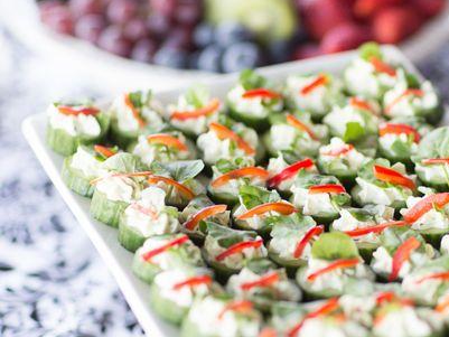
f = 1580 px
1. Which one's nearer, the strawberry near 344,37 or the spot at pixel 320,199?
the spot at pixel 320,199
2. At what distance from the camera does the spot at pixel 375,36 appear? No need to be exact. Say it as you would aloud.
forty-seven inches
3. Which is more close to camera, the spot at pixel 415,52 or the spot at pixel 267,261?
the spot at pixel 267,261
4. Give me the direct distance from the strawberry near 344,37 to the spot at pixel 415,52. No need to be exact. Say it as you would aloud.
two inches
